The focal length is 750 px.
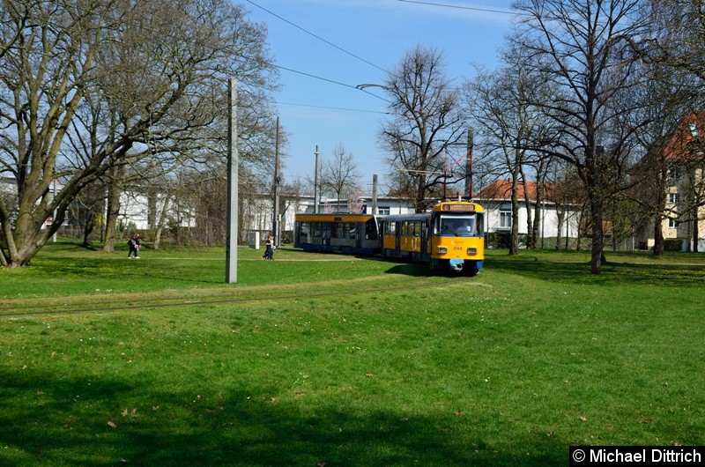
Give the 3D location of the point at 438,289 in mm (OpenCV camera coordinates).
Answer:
(2792, 1818, 24484)

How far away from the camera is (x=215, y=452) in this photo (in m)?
8.00

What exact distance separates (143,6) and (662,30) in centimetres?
2019

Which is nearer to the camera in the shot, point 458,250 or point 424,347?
point 424,347

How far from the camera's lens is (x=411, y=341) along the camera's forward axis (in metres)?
15.9

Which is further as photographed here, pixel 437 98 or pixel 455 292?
pixel 437 98

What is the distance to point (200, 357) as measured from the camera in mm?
12883

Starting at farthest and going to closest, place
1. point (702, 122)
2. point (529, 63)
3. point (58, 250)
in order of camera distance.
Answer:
1. point (58, 250)
2. point (529, 63)
3. point (702, 122)

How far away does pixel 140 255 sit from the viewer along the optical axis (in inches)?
2076

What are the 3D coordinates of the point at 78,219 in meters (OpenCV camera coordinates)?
(-24.42, -1.22, 67.25)

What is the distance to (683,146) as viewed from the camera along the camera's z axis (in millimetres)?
30188

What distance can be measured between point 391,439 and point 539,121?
40.6m

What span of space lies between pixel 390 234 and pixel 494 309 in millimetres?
27189

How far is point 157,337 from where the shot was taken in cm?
1379

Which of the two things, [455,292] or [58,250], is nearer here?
[455,292]

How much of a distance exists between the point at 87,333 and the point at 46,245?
5472 cm

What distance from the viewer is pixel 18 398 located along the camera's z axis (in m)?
9.48

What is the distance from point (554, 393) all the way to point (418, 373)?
236 centimetres

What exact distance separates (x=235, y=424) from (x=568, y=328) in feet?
36.5

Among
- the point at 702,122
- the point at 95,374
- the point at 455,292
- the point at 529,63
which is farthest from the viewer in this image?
the point at 529,63

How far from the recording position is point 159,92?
1108 inches

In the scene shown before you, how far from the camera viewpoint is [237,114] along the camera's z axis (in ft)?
93.9

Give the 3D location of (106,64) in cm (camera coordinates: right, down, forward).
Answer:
(-954, -653, 2917)
